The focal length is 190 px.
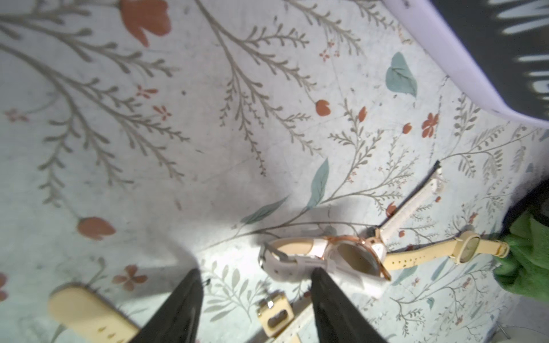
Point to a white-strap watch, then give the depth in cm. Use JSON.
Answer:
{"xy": [416, 202], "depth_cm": 14.0}

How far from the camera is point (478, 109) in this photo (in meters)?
0.141

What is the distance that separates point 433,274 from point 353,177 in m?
0.166

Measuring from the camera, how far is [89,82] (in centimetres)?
6.2

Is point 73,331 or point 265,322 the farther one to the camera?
point 265,322

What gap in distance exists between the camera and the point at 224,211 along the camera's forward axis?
0.091 meters

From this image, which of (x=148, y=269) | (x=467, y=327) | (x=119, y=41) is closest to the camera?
(x=119, y=41)

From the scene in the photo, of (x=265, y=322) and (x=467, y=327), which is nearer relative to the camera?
(x=265, y=322)

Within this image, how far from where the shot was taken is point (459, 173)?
0.508 feet

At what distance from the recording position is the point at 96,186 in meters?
0.071

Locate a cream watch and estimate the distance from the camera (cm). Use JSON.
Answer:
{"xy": [466, 251], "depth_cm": 19.0}

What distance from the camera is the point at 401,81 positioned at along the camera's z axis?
0.107 m

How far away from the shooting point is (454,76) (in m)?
0.115

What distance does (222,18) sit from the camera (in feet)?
0.226

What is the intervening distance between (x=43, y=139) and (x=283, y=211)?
9.6 cm

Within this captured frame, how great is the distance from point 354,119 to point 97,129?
11.2 centimetres

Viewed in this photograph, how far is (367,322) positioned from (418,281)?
0.574 feet

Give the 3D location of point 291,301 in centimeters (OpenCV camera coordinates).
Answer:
(1.9, 8.0, 12.4)

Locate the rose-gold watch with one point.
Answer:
[352,258]

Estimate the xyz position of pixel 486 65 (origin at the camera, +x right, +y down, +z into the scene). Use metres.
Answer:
(0.113, -0.049, 0.096)
